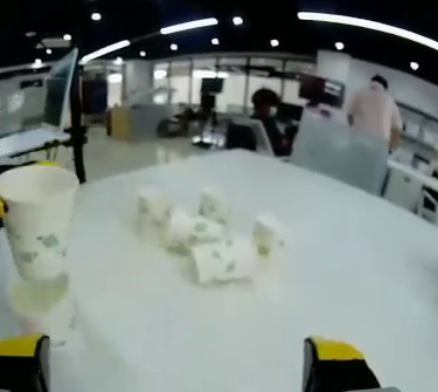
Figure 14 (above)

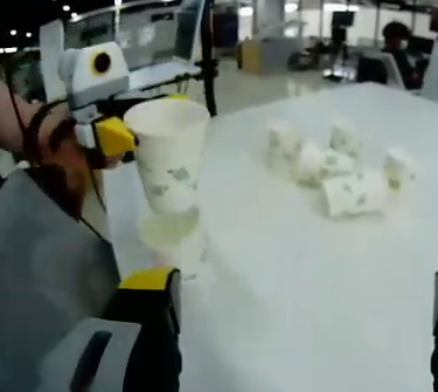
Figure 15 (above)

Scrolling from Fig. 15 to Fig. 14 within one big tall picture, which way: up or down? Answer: up
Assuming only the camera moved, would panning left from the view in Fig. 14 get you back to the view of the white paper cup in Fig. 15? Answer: yes
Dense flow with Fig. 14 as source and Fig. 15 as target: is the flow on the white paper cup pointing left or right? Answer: right
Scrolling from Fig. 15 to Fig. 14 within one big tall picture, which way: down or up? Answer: up
